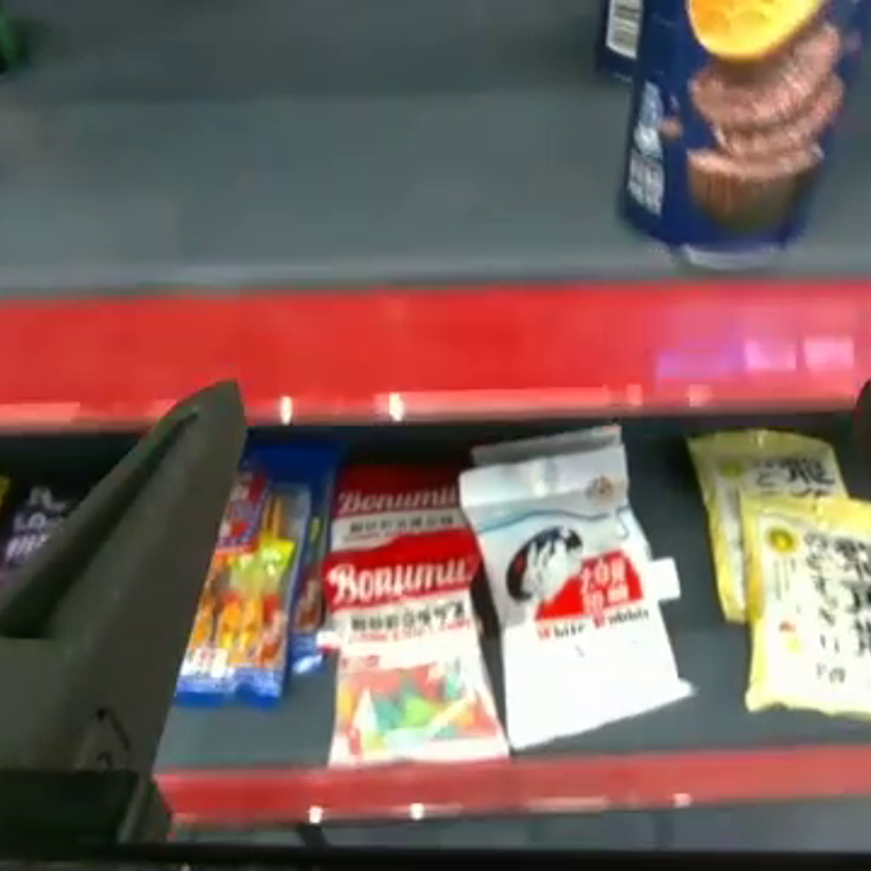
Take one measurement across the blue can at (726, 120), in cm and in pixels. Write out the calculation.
Physical size: about 5.9 cm
Edge pixels: (631, 111), (831, 132)
Size in pixels = sqrt((831 - 631)^2 + (132 - 111)^2) = 201 px
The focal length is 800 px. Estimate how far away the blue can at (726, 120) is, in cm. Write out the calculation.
Depth = focal length * physical size / size in pixels = 800 * 5.9 / 201 = 23.5 cm
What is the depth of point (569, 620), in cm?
60.1
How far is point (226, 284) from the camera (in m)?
0.259
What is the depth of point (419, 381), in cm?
26.4
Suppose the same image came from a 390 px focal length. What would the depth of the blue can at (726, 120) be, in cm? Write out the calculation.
Depth = focal length * physical size / size in pixels = 390 * 5.9 / 201 = 11.4 cm
